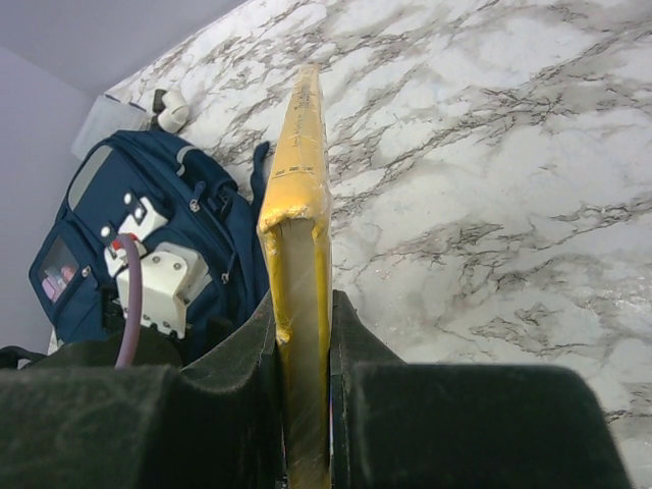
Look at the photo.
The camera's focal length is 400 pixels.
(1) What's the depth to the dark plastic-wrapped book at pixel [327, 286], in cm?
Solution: Not in this picture
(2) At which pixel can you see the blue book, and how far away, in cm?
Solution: Not in frame
(3) Does the gap between the lens and the point at [144, 184] exceed 100 cm? Return a boolean.
Solution: False
(4) what is distance between the point at [433, 134] and the point at [275, 99]
Use cm.
Solution: 26.6
(5) Locate the bag and estimate the distance from the camera (cm).
Solution: [112, 213], 54.2 cm
